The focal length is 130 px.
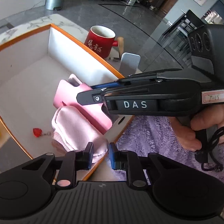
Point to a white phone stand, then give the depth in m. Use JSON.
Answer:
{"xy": [130, 60], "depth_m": 0.336}

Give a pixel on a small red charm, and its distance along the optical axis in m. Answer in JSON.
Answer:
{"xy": [37, 132], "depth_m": 0.218}

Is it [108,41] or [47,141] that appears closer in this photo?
[47,141]

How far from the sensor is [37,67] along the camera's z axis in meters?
0.28

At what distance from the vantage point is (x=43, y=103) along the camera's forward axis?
253mm

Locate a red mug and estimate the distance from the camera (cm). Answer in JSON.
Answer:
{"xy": [100, 41], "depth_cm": 30.8}

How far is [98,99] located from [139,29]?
79.86 inches

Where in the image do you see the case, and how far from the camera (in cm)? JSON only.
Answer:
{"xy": [68, 93], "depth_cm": 16.2}

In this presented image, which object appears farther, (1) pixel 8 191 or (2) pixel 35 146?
(2) pixel 35 146

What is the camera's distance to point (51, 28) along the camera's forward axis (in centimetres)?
22.3

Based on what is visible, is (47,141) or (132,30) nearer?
(47,141)

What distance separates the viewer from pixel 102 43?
1.033 ft

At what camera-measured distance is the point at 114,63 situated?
0.40 meters

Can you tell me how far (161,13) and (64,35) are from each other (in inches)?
176.93

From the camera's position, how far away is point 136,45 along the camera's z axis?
1.34 m

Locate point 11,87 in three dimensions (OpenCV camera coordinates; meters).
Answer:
(-0.237, -0.059, 0.227)

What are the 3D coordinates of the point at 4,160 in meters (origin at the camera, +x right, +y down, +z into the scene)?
(-0.191, 0.087, 0.154)

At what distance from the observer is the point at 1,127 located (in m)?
0.20

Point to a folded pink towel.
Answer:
[75, 127]

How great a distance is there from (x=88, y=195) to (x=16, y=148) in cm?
20.6

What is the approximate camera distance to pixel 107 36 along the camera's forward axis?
344 millimetres

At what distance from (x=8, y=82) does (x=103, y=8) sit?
204.4 cm

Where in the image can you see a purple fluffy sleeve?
(162, 138)
